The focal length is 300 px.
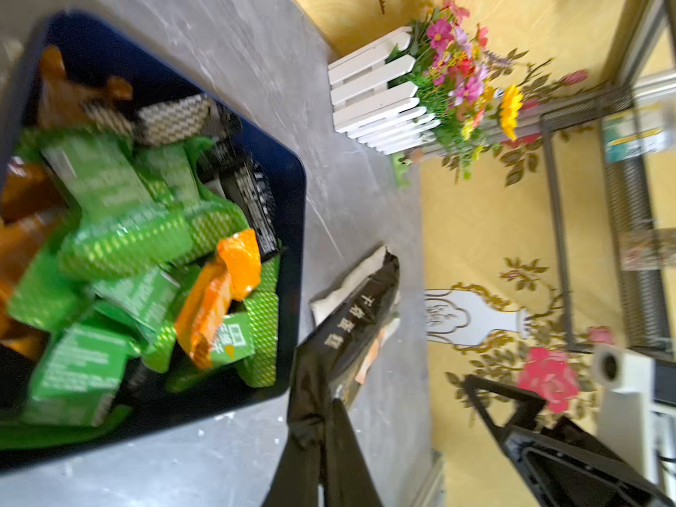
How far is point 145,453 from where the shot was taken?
0.192 m

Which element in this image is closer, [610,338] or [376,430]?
[376,430]

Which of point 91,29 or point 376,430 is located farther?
point 376,430

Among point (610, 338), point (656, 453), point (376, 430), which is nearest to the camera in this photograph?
point (656, 453)

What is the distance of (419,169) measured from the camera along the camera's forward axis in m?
0.820

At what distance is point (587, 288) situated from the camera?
2.152 feet

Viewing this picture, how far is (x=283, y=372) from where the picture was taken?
0.797ft

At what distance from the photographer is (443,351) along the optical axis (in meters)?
0.791

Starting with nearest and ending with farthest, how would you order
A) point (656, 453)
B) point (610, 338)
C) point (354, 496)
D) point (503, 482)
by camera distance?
point (354, 496) < point (656, 453) < point (610, 338) < point (503, 482)

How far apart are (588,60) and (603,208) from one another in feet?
0.887

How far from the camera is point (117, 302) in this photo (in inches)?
5.81

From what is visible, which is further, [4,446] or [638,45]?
[638,45]

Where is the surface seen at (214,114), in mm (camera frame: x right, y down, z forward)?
(-77, -81, 179)

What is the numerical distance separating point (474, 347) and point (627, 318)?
28.4 centimetres

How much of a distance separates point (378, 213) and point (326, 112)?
19.8 centimetres

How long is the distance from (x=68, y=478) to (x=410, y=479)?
1.953 ft

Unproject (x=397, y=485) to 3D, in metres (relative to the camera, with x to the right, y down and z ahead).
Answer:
(0.102, 0.376, 0.540)

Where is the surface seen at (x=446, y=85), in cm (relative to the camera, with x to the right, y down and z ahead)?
(13.5, -19.9, 38.5)

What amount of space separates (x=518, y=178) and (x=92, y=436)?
2.773 ft

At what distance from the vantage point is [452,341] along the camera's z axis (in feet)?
2.570

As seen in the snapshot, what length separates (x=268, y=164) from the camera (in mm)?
264

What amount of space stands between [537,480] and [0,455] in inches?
11.68

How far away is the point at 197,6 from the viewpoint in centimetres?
24.6
